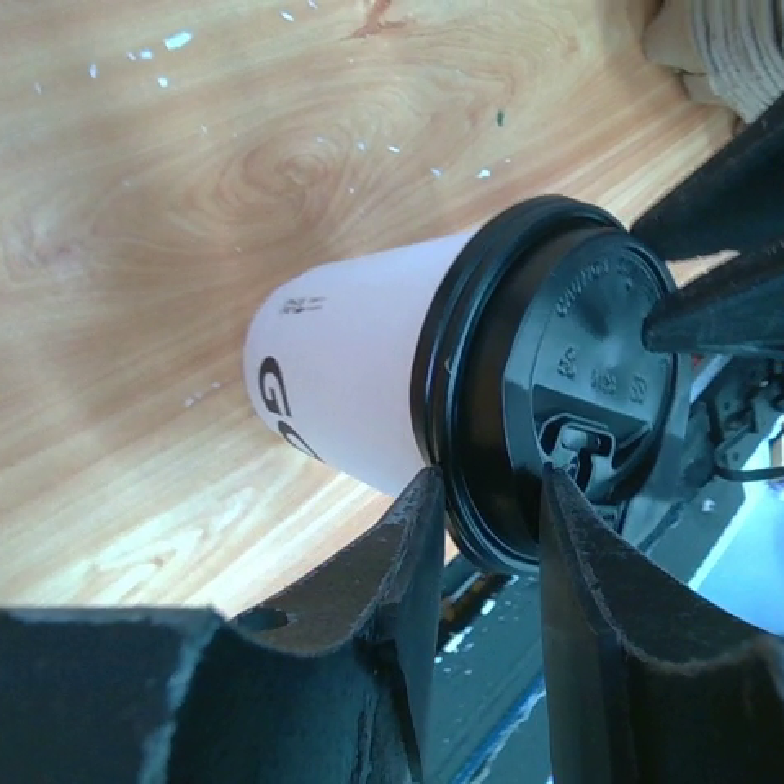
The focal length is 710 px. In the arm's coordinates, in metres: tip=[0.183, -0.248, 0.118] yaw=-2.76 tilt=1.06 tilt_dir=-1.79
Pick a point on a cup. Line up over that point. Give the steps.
Cup: at (443, 351)
Spot straight below the gripper: (382, 457)
Gap right in the image ≈ -0.009 m (measured in the arm's xy plane; from this camera angle, the point appears right of the landing spot)
Gap up in the image ≈ 0.027 m
Image right, in the arm's axes = (cos(yaw), sin(yaw)) = (cos(-2.76), sin(-2.76)) = (-0.928, -0.372)
Image up, in the arm's axes = (-sin(yaw), cos(yaw)) = (0.372, -0.928)
Move = gap right * image right + gap up * image up = -0.009 * (-0.928, -0.372) + 0.027 * (0.372, -0.928) = (0.018, -0.022) m
New position = tip + move = (0.183, -0.248) + (0.018, -0.022) = (0.201, -0.270) m
Length of the move = sqrt(0.018^2 + (-0.022)^2) = 0.028 m
Lined up before moving (within 0.02 m)? 0.028 >= 0.02, so no
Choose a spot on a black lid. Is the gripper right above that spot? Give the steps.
Black lid: at (544, 387)
Spot straight below the gripper: (382, 457)
Gap right in the image ≈ 0.008 m
Gap up in the image ≈ 0.020 m
Image right, in the arm's axes = (cos(yaw), sin(yaw)) = (cos(-2.76), sin(-2.76)) = (-0.928, -0.372)
Image up, in the arm's axes = (-sin(yaw), cos(yaw)) = (0.372, -0.928)
Move = gap right * image right + gap up * image up = 0.008 * (-0.928, -0.372) + 0.020 * (0.372, -0.928) = (0.000, -0.022) m
New position = tip + move = (0.183, -0.248) + (0.000, -0.022) = (0.183, -0.270) m
Length of the move = sqrt(0.000^2 + (-0.022)^2) = 0.022 m
Lined up (within 0.02 m)? 0.022 >= 0.02, so no
